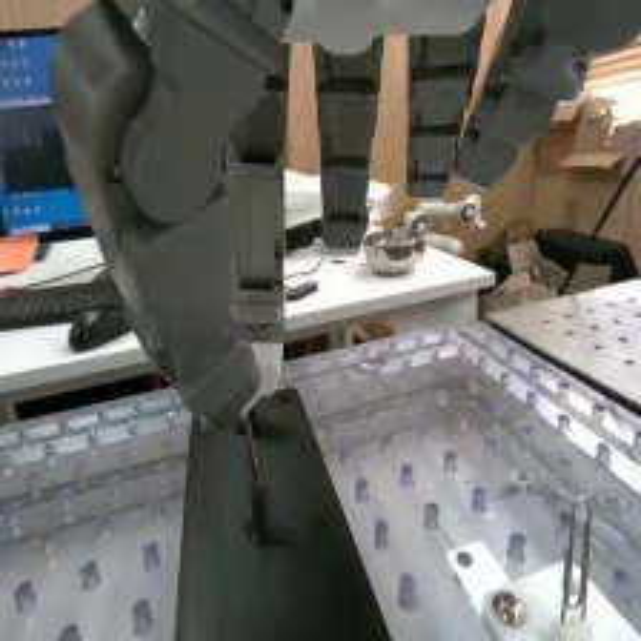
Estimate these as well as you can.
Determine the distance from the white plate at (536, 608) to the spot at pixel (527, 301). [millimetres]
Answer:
2180
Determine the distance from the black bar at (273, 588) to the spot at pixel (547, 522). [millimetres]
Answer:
119
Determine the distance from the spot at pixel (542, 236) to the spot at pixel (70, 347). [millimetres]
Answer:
2424
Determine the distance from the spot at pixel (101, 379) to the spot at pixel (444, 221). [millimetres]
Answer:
2479
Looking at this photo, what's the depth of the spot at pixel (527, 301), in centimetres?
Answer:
205.9
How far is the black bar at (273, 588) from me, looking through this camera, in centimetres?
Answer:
14.4
